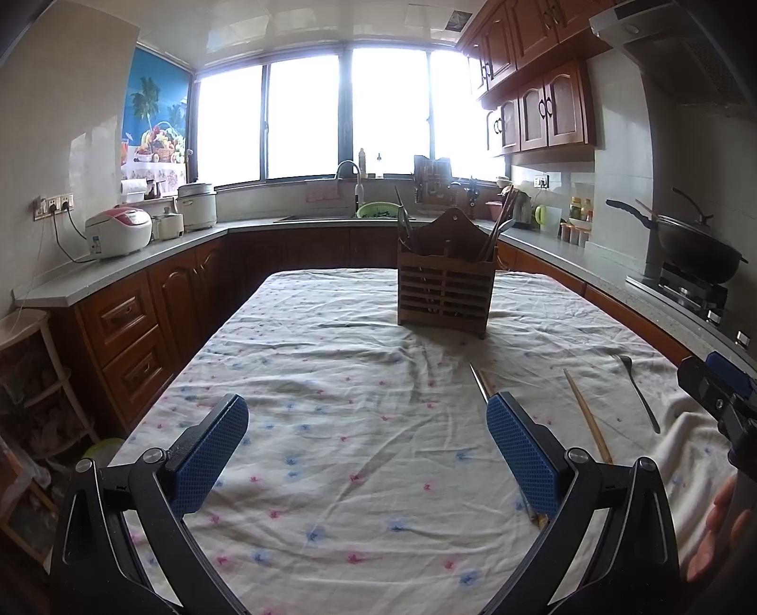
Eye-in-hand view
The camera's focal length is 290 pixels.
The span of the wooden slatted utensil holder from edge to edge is 14.4 cm.
